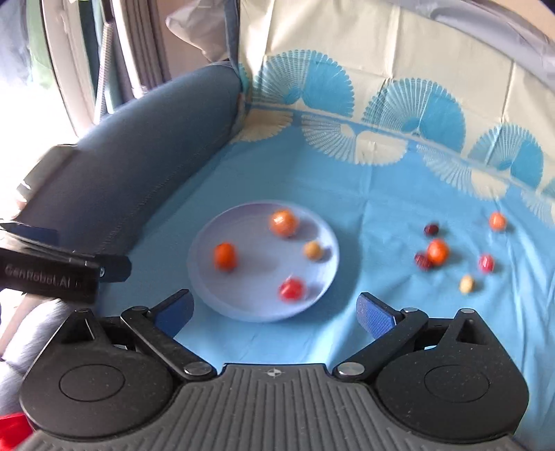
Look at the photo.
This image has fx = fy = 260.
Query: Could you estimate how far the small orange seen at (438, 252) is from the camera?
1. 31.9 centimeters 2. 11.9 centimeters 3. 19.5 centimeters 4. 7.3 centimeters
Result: 1
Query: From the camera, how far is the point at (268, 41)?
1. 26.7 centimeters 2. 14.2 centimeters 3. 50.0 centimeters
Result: 3
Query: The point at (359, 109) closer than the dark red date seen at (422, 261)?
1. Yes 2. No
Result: 2
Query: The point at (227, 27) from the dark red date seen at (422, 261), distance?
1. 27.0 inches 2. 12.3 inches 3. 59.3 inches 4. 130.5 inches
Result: 1
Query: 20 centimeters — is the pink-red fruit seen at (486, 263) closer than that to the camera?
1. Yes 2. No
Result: 2
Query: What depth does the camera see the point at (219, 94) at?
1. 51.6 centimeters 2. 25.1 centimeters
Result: 1
